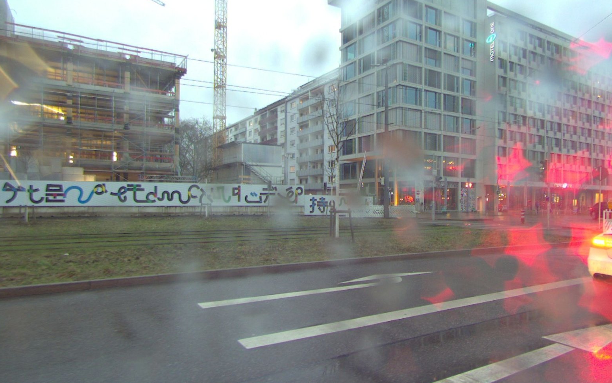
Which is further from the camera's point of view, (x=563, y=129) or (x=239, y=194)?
(x=563, y=129)

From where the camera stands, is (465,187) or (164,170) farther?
(465,187)

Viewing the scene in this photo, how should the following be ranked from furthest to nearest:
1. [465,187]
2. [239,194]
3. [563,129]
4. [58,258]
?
[563,129]
[465,187]
[239,194]
[58,258]

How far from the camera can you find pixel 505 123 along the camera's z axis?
66358 mm

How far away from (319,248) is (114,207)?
28696mm

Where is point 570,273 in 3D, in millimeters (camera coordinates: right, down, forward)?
(4294, 1288, 6479)

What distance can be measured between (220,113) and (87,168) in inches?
1185

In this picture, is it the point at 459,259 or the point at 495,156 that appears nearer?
the point at 459,259

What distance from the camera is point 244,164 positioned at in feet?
169

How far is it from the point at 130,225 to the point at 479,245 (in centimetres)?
1532

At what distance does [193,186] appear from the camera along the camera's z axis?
3578 centimetres

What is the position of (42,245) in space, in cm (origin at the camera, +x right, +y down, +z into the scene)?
(-789, 155, 1130)

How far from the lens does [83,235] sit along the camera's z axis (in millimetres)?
14219

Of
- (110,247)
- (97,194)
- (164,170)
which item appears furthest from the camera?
(164,170)

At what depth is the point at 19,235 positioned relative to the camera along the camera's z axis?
13.9 metres

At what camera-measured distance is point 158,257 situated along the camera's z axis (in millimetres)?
8657

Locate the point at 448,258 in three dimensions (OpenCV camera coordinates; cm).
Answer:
(344, 156, 953)

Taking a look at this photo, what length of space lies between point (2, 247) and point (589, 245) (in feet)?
46.0

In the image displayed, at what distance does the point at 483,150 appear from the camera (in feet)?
216

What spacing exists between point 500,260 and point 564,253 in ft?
9.76

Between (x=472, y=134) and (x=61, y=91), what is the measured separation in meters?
58.4

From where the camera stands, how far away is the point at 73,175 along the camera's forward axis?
3274cm

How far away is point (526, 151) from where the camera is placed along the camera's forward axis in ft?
228
